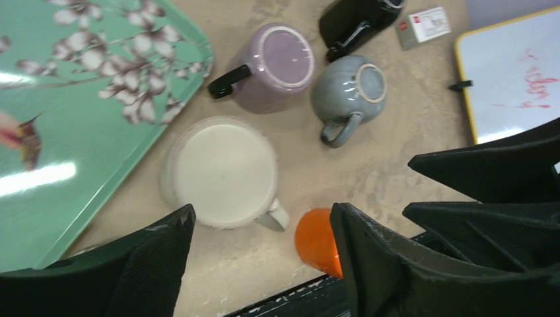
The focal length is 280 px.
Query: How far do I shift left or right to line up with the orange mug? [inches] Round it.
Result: 2 inches right
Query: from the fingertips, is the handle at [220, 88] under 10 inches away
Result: Yep
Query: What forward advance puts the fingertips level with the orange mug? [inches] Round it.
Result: 3 inches
